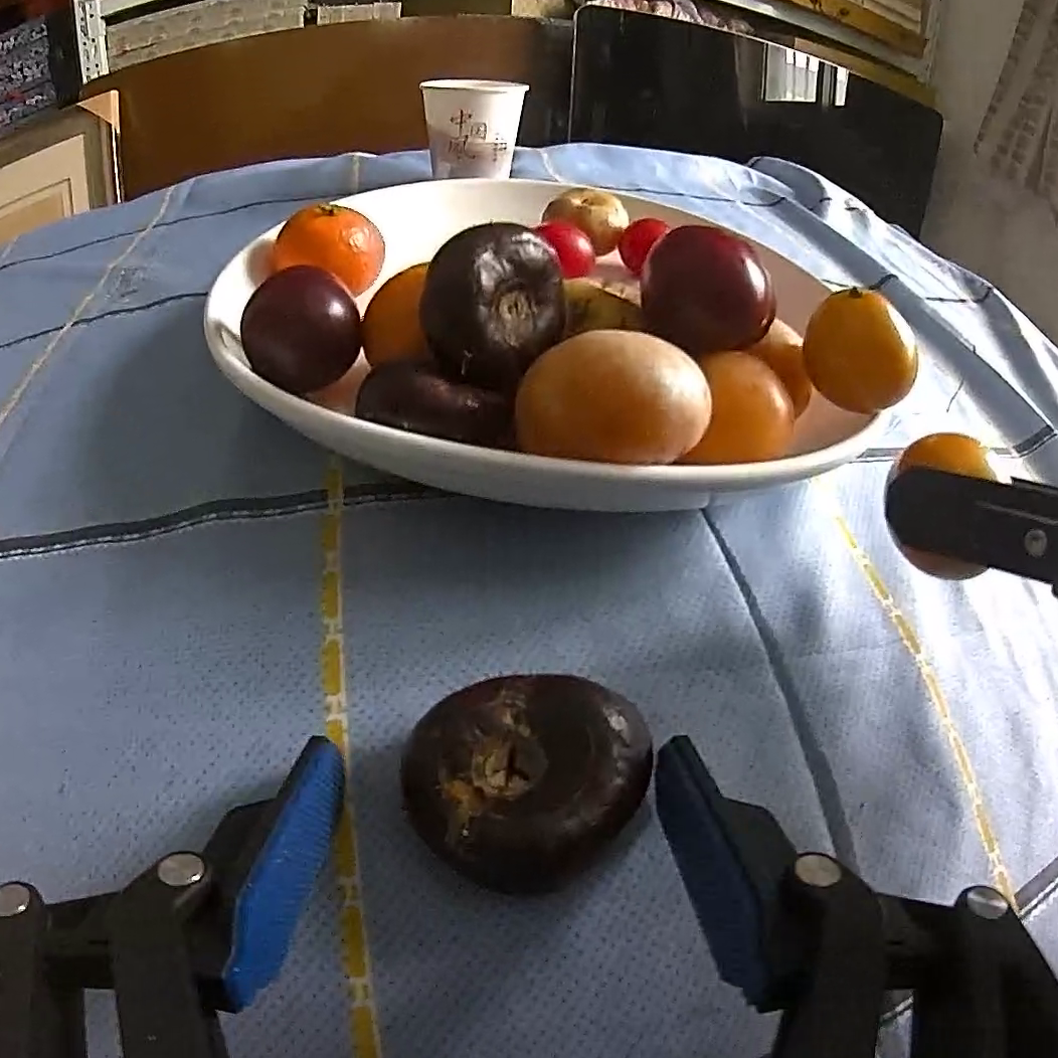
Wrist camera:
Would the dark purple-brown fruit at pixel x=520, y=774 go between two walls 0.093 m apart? yes
